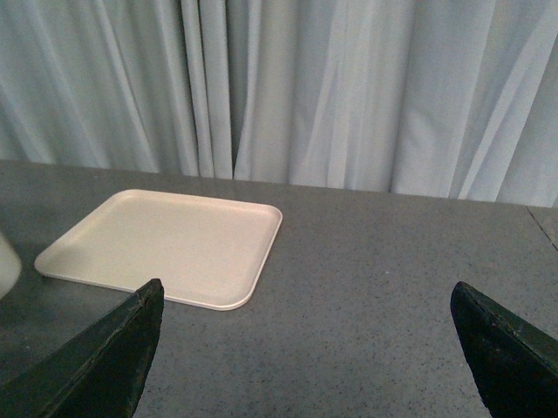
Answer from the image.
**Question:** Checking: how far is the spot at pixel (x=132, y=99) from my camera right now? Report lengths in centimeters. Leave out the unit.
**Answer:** 63.9

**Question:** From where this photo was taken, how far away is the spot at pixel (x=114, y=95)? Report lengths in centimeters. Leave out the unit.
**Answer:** 65.2

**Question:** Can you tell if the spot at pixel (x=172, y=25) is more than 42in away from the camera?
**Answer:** No.

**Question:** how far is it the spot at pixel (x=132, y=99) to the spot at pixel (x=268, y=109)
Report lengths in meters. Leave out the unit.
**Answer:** 0.255

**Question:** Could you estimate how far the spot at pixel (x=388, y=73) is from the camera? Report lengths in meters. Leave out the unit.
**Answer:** 0.546

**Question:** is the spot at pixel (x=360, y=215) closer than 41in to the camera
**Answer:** Yes.

